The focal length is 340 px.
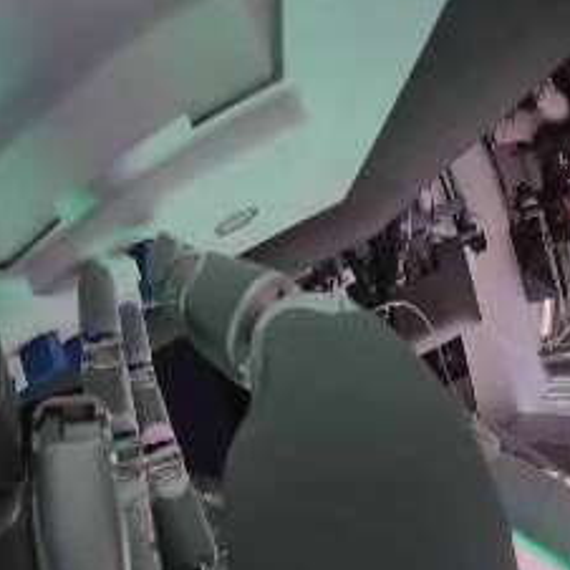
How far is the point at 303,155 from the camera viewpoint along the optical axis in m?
0.15

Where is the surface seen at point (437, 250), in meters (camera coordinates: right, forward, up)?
(0.702, 1.522, 0.146)

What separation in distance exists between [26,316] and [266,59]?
0.14 m

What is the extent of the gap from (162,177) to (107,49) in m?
0.07

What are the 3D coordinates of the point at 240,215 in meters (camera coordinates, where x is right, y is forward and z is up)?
(-0.021, 0.168, 0.028)

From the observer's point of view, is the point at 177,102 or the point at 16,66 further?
the point at 177,102

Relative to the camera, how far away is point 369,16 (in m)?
0.09

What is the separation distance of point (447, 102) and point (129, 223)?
176mm

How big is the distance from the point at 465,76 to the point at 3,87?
0.617ft

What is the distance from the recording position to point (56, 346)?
0.15 m

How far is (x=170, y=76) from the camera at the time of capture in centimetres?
5.0

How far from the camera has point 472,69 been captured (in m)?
0.15

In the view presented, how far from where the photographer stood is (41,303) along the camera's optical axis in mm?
127

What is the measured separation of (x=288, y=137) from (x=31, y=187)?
0.10 m

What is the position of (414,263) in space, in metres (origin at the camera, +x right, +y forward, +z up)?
(0.585, 1.509, 0.092)

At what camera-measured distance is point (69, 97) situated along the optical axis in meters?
0.04

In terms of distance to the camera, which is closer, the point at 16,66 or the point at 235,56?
the point at 16,66

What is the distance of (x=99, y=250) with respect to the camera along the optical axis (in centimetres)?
11.2

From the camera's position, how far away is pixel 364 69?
0.11 m
